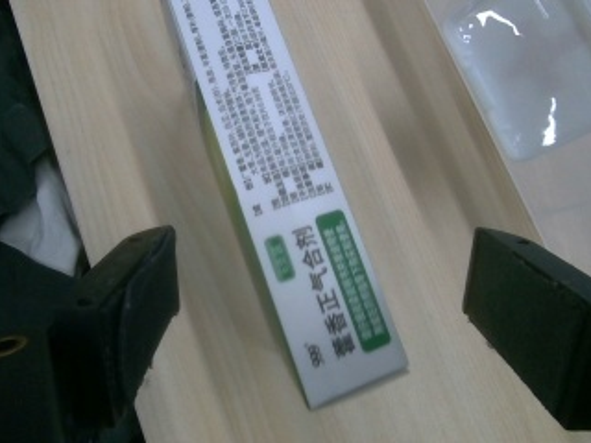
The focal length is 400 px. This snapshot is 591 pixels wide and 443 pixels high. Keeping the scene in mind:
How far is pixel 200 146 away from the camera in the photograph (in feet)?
0.642

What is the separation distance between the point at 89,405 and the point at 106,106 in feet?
0.539

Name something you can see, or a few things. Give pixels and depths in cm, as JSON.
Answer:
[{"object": "box", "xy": [290, 183], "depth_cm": 10.3}]

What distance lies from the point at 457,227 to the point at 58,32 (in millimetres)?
224

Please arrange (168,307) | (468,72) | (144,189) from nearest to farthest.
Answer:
(168,307) → (468,72) → (144,189)

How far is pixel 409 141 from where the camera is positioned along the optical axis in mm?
213

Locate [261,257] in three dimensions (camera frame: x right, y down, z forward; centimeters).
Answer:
(-0.8, 0.9, 9.9)

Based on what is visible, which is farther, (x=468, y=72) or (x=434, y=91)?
(x=434, y=91)

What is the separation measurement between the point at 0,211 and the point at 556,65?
11.86 inches

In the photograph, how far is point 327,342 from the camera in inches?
3.84

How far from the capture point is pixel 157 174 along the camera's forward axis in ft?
0.624

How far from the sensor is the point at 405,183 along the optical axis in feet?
0.683

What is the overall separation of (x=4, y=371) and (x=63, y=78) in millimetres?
180

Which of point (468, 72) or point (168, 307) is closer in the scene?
point (168, 307)

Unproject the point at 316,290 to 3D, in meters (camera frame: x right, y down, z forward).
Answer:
(0.005, 0.017, 0.099)

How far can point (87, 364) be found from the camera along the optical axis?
0.207 feet

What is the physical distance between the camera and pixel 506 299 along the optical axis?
0.086m

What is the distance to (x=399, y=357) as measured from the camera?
0.100 meters
